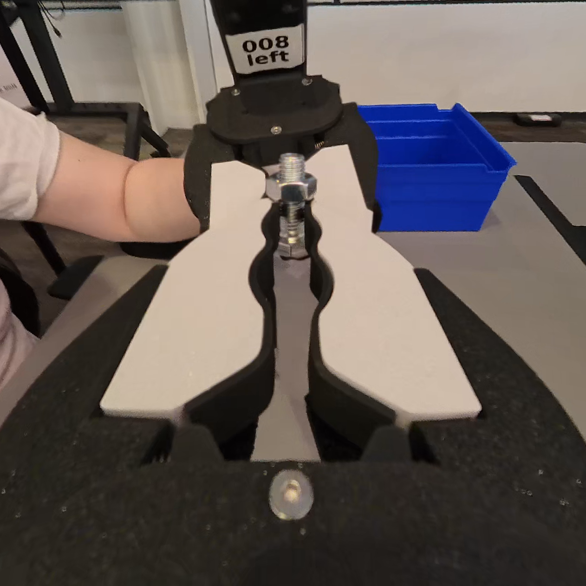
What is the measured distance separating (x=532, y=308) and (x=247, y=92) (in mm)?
355

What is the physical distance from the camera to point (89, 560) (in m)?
0.049

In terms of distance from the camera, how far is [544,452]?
6.2 centimetres

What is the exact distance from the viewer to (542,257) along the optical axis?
439 millimetres

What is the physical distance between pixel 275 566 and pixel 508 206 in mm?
581

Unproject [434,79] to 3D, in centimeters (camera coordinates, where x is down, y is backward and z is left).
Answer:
(-153.8, -243.7, -101.2)

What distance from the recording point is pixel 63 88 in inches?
62.39

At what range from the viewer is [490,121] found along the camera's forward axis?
2557 millimetres

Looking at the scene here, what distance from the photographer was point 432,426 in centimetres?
6.5

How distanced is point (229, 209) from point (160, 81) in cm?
279.7

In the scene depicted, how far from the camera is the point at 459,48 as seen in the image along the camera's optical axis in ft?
7.492

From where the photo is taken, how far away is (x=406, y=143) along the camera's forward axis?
0.576m

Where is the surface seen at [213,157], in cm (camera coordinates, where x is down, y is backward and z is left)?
(-6.9, -17.6, 3.9)

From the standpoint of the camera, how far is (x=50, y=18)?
7.367 feet

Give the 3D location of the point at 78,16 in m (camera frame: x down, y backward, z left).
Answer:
(-1.885, -2.248, 1.449)
